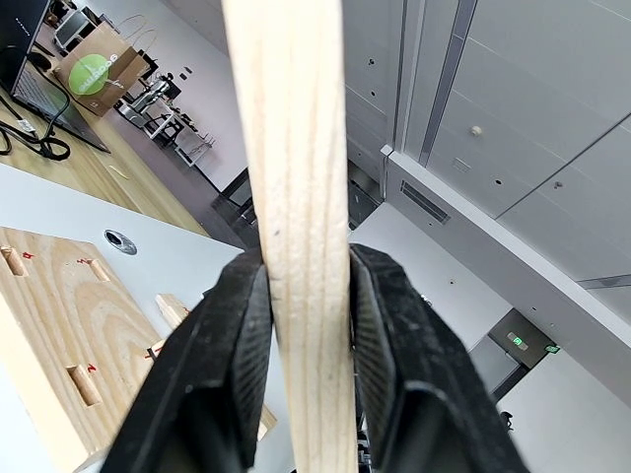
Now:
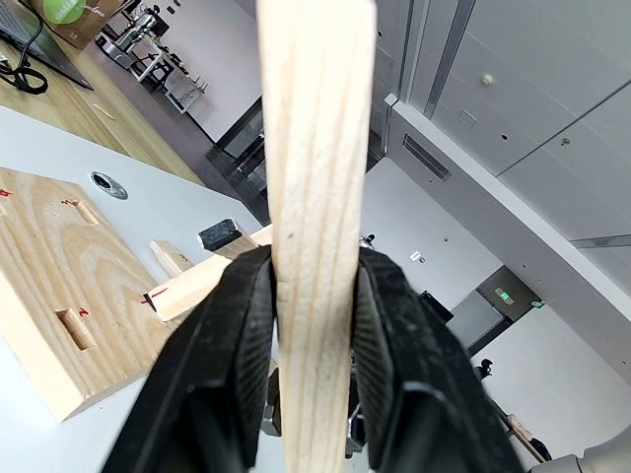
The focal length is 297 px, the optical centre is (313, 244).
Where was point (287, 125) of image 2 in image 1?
moved
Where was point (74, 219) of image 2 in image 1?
[87, 277]
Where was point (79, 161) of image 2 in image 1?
[95, 220]
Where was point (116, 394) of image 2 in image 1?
hidden
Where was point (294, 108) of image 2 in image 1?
moved
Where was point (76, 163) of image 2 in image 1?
[90, 222]
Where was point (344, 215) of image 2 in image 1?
moved
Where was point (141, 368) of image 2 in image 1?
hidden
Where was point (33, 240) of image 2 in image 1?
[50, 300]
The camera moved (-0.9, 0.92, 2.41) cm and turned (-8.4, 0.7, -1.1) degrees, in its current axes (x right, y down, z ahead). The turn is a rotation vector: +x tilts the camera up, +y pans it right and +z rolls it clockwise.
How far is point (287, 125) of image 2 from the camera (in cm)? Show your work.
Match in image 1: it moved, so can't triangulate
Depth by eye: about 7.1 cm
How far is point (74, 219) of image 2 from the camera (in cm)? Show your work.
Match in image 1: (87, 277)
Lens distortion: small
With the camera's turn undone = (87, 277) rotated by (8.4, -0.7, 1.1) degrees = (82, 229)
Parallax in y = 229 - 219 = 10 px
Pixels from centre = 229 - 244 = -15 px
Depth = (focal length * move down - pixels from centre * move ahead) / parallax = (297 * 0.92 - (-15) * 2.41) / 10 = (273.24 - (-36.15)) / 10 = 309.39 / 10 = 30.9 cm
